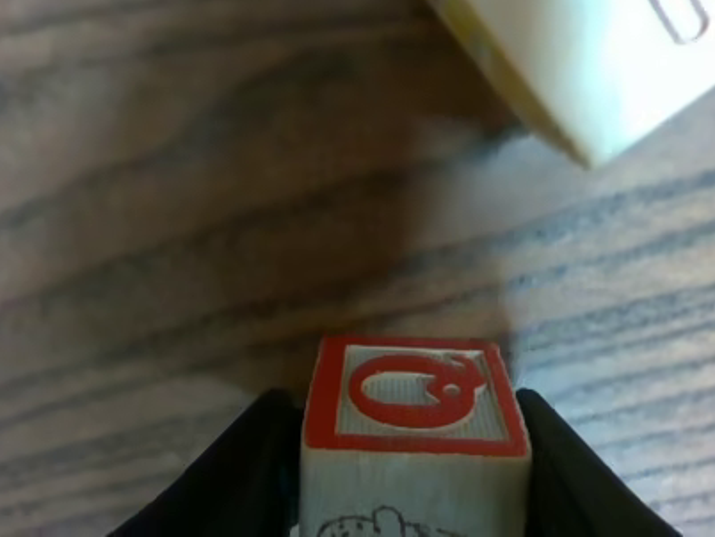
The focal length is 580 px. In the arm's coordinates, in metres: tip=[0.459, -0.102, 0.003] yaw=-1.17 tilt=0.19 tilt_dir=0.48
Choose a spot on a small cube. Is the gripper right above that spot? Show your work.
Small cube: at (411, 399)
Going straight down, the gripper lands at: (380, 422)
Gap right in the picture ≈ 0.004 m
Gap up in the picture ≈ 0.012 m
Picture right, in the arm's axes = (cos(yaw), sin(yaw)) = (cos(-1.17), sin(-1.17)) = (0.390, -0.921)
Picture up, in the arm's axes = (-sin(yaw), cos(yaw)) = (0.921, 0.390)
Move = gap right × picture right + gap up × picture up = 0.004 × (0.390, -0.921) + 0.012 × (0.921, 0.390) = (0.013, 0.001) m
Target = tip + move = (0.459, -0.102) + (0.013, 0.001) = (0.472, -0.101) m
Distance to move = √(0.013² + 0.001²) = 0.013 m
Lined up (within 0.02 m)? 0.013 < 0.02, so yes
